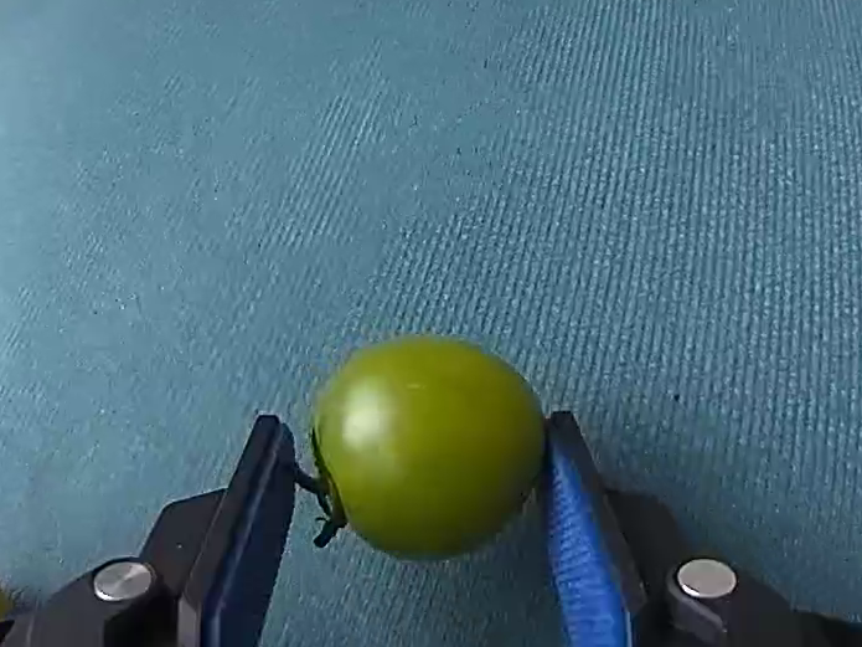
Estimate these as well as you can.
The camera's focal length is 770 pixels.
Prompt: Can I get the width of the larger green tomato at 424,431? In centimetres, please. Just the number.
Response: 3.5

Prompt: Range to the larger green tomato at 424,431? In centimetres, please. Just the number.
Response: 10.5

